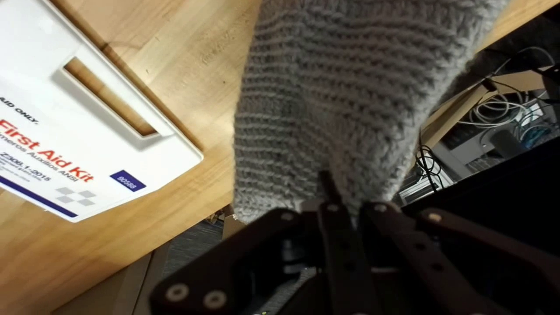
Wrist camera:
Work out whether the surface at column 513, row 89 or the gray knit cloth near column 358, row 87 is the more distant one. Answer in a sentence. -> The surface at column 513, row 89 is deeper.
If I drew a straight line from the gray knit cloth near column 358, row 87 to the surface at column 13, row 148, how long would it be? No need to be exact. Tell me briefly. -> Approximately 342 mm.
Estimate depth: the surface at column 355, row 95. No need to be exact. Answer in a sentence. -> I'd estimate 147 mm.
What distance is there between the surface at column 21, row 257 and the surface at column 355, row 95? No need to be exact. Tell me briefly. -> Best guess: 617 mm.
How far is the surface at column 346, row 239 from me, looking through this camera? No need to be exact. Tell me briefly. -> 99 mm, roughly.
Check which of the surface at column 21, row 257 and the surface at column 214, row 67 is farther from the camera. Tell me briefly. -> The surface at column 21, row 257, by depth.
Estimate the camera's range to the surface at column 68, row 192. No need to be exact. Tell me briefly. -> 372 mm.
